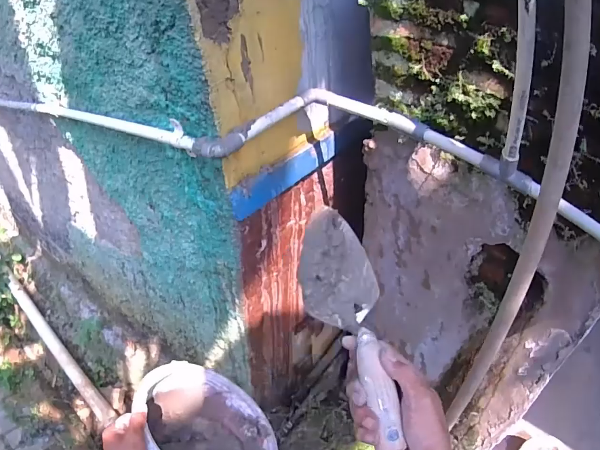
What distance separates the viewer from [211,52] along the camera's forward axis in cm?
56.8

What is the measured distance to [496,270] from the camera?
780 millimetres

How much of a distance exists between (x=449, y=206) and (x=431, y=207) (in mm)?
44

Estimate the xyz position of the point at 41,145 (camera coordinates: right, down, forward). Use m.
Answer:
(-0.860, -0.296, 1.219)

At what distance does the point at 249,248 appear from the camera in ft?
2.694

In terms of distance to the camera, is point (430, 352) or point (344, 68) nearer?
point (344, 68)

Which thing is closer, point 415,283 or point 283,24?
point 283,24

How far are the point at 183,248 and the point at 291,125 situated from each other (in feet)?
1.205

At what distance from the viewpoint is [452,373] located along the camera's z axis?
0.978 meters

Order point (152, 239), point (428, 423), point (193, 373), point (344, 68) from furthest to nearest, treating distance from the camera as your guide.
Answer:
point (152, 239), point (344, 68), point (193, 373), point (428, 423)

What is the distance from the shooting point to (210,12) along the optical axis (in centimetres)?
56.4

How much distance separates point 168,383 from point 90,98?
627 millimetres

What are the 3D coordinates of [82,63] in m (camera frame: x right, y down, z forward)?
(-0.430, -0.356, 0.748)

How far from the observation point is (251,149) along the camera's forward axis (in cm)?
73.4

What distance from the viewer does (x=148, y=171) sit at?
83.6 centimetres

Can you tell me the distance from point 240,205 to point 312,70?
317 millimetres

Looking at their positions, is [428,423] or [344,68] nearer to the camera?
[428,423]

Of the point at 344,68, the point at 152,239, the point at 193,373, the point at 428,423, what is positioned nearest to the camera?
the point at 428,423

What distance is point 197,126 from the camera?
0.652 meters

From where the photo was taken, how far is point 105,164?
93.9cm

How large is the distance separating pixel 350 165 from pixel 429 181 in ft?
1.012

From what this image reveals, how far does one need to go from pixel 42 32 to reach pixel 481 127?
3.091 feet

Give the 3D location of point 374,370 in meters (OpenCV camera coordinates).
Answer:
(0.078, 0.136, 0.386)
